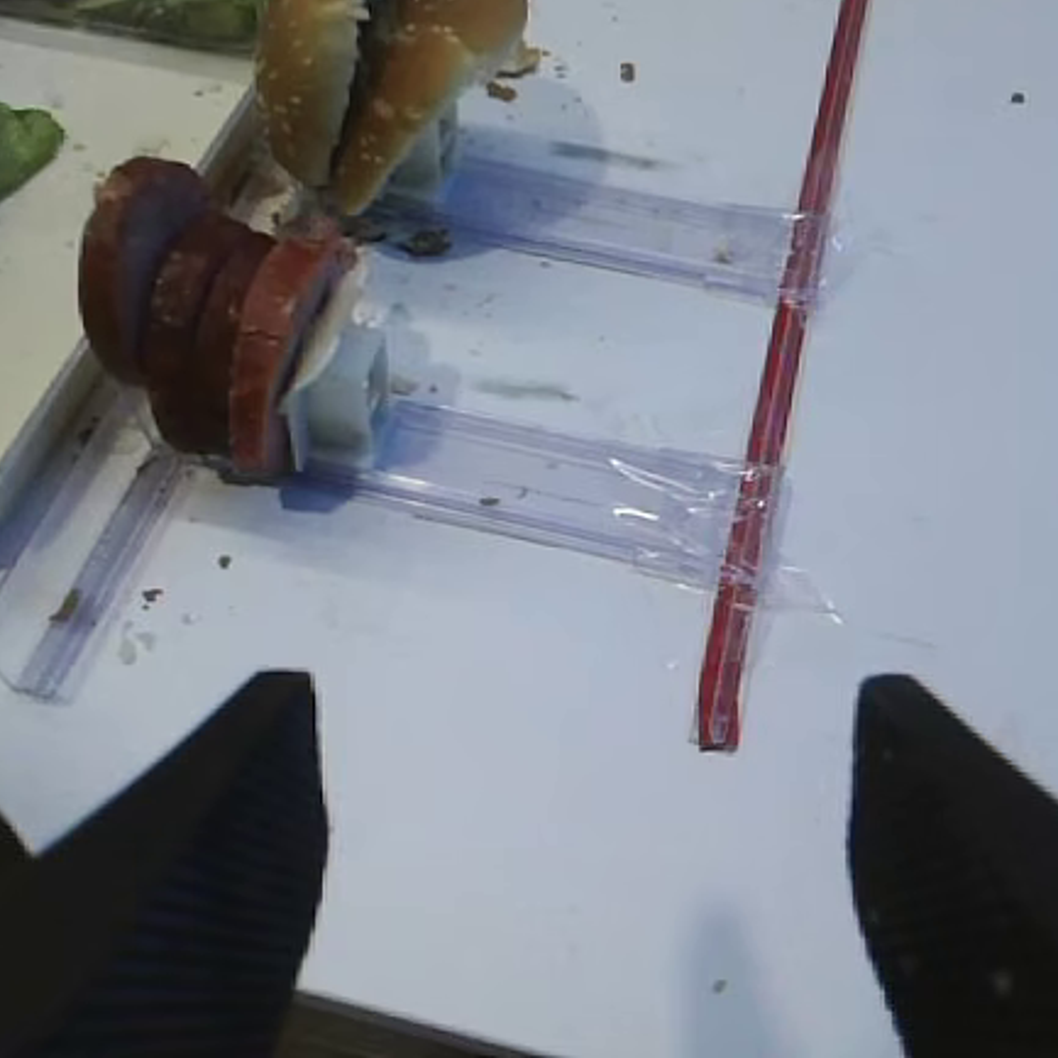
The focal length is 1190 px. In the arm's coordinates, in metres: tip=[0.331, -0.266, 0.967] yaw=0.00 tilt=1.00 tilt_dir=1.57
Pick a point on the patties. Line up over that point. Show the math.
Patties: pixel (216, 335)
Where the gripper would land: (577, 1055)
Gap right in the image ≈ -0.092 m
Gap up in the image ≈ 0.153 m
Image right, in the arm's axes = (cos(yaw), sin(yaw)) = (cos(0.00), sin(0.00)) = (1.000, 0.000)
Image up, in the arm's axes = (-sin(yaw), cos(yaw)) = (0.000, 1.000)
Move = gap right × image right + gap up × image up = -0.092 × (1.000, 0.000) + 0.153 × (0.000, 1.000) = (-0.092, 0.153) m
Goal = tip + move = (0.331, -0.266) + (-0.092, 0.153) = (0.239, -0.113) m
Length of the move = √((-0.092)² + 0.153²) = 0.179 m
Lined up before moving (within 0.02 m)? 0.179 ≥ 0.02, so no
